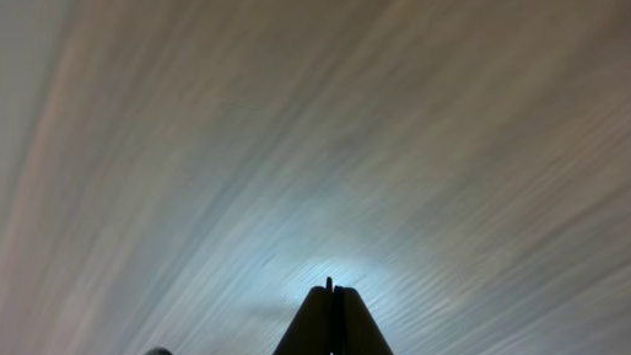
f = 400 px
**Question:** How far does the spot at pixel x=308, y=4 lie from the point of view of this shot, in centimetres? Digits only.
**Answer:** 23.4

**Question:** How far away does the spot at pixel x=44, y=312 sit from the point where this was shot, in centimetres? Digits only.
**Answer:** 46.4

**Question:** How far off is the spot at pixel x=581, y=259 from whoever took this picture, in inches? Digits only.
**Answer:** 7.2

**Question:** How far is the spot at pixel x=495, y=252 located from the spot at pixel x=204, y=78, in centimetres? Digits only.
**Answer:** 22.0

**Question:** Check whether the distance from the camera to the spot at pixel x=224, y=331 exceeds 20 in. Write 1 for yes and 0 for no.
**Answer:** 0

